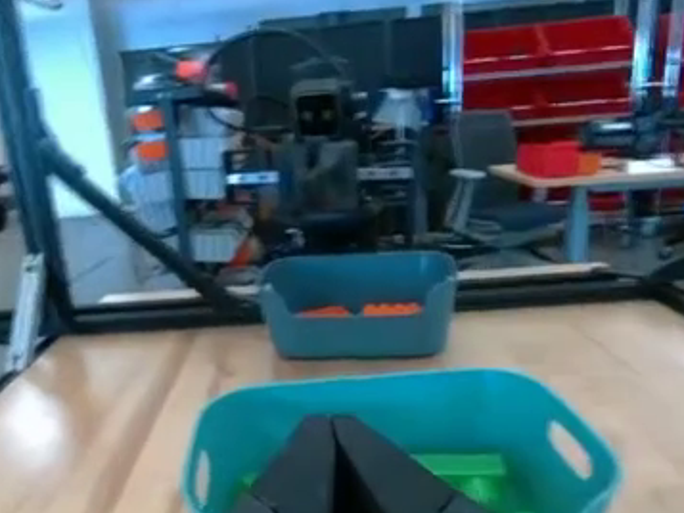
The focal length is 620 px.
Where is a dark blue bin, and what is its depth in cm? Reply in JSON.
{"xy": [313, 282], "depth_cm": 71.9}
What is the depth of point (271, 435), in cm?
40.9
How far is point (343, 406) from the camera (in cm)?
40.8
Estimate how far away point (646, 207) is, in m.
4.644
